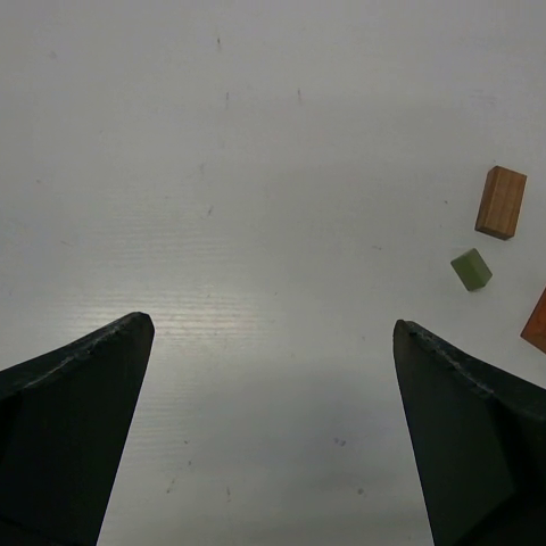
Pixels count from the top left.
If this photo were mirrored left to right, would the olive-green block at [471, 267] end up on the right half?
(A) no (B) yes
A
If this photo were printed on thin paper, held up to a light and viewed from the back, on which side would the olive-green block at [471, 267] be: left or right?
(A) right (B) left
B
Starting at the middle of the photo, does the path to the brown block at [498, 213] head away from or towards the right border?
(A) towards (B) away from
A
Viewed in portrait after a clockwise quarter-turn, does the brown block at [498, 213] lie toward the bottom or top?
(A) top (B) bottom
B
